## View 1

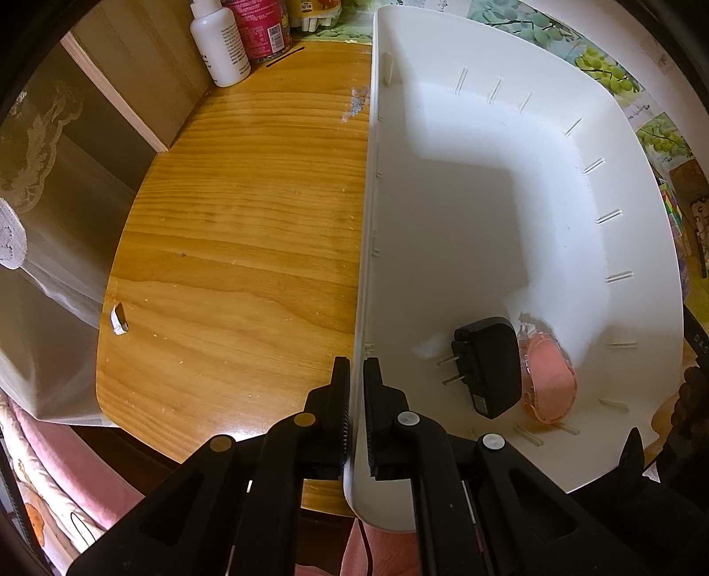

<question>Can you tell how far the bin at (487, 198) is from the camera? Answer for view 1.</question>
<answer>about 0.182 m</answer>
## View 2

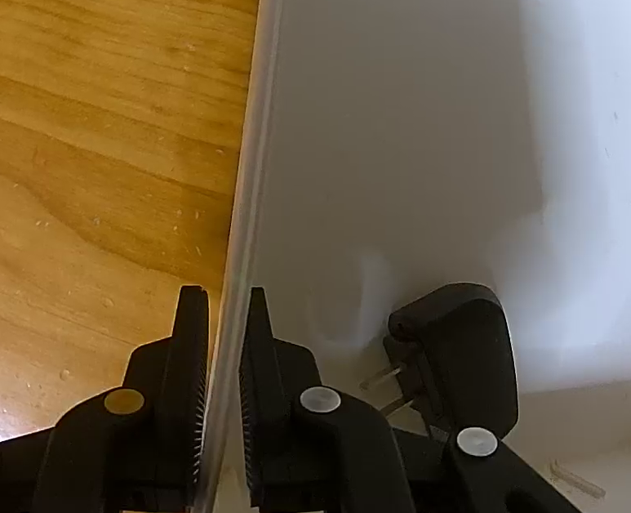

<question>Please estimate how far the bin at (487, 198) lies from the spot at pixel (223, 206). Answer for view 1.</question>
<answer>about 0.202 m</answer>
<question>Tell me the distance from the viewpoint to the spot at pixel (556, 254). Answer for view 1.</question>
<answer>about 0.177 m</answer>
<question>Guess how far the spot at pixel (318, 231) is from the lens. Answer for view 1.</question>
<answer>about 0.179 m</answer>
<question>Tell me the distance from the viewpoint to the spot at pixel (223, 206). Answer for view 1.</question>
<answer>about 0.182 m</answer>
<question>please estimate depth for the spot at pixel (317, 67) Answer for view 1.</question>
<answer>about 0.207 m</answer>
